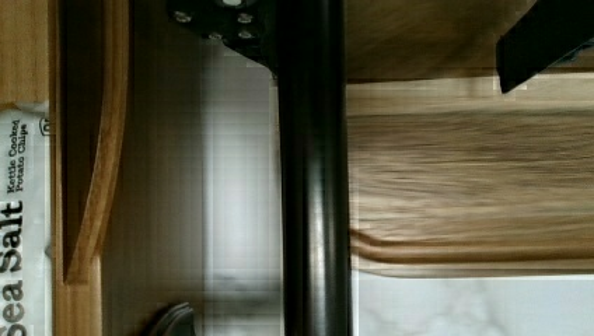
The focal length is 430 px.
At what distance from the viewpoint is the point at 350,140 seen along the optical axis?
0.20 metres

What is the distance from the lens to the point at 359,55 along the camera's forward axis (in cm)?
19.7

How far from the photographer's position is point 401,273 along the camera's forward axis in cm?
19.6

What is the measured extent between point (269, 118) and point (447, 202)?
0.302ft

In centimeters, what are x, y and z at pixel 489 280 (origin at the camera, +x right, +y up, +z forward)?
(8.9, -5.6, 20.7)

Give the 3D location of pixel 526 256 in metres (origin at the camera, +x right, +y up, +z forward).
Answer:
(0.100, -0.042, 0.194)

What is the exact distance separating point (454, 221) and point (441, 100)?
55 millimetres

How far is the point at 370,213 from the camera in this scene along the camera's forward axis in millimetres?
195

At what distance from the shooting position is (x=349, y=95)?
0.644 ft

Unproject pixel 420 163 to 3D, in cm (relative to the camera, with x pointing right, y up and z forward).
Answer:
(5.3, 0.0, 19.5)

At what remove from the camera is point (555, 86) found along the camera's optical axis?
193mm

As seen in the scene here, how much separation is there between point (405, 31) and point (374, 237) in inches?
3.71

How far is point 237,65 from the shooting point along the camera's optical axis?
0.21m

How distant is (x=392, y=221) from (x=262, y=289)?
0.232 feet

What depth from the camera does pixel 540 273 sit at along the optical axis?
0.20 metres

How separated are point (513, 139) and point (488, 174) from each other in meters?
0.02

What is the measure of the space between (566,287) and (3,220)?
0.23 meters

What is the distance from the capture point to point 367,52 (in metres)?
0.20
